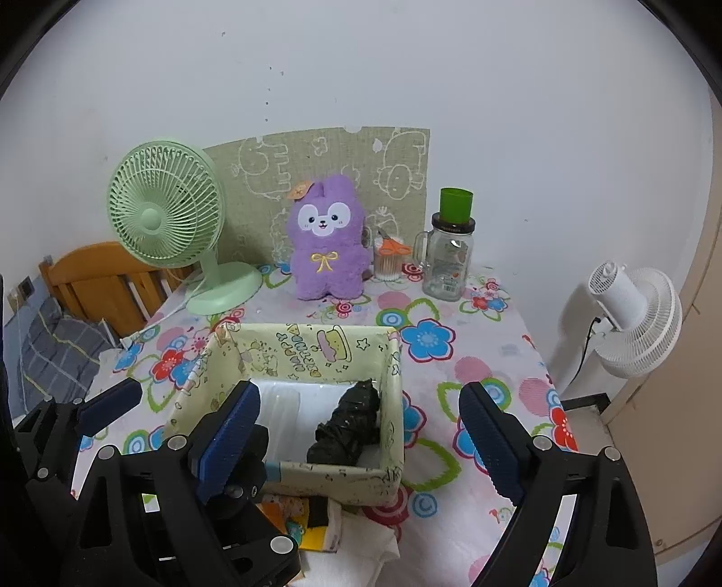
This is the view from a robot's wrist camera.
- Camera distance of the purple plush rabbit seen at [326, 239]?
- 44.7 cm
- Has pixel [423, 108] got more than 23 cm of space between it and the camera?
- yes
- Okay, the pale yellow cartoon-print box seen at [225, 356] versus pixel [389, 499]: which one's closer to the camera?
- pixel [389, 499]
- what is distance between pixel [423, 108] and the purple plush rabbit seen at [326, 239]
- 30.3 cm
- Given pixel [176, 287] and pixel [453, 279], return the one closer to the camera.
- pixel [453, 279]
